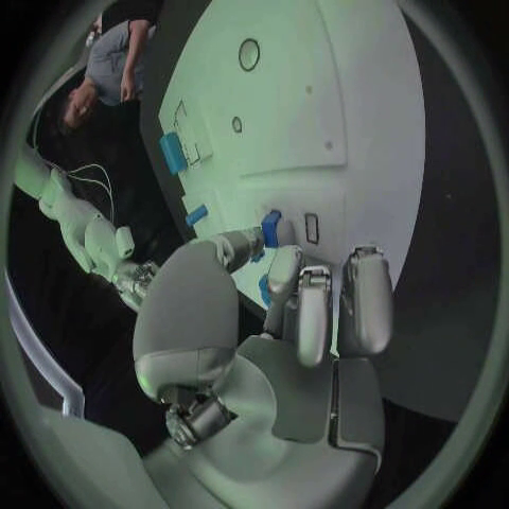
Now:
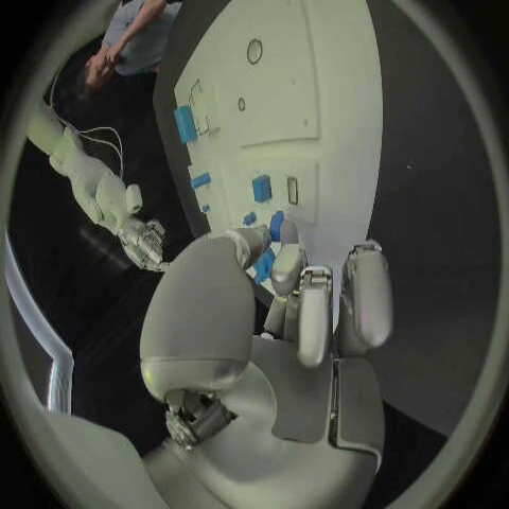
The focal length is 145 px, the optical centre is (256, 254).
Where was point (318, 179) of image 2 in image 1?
[345, 215]
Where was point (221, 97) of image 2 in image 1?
[210, 117]
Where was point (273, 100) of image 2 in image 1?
[281, 116]
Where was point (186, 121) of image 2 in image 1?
[173, 150]
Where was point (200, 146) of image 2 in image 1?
[193, 177]
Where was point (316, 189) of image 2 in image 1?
[342, 226]
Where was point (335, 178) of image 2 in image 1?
[367, 213]
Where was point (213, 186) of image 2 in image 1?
[212, 220]
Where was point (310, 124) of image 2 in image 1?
[335, 148]
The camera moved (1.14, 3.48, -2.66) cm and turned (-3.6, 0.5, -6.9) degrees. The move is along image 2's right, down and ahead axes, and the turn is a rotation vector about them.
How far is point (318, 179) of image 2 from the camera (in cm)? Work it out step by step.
Same point in image 1: (345, 215)
Lens distortion: too large to triangulate
Depth by eye ≈ 12.3 cm
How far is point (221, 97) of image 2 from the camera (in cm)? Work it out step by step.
Same point in image 1: (210, 117)
Lens distortion: too large to triangulate
Depth by eye ≈ 14.7 cm
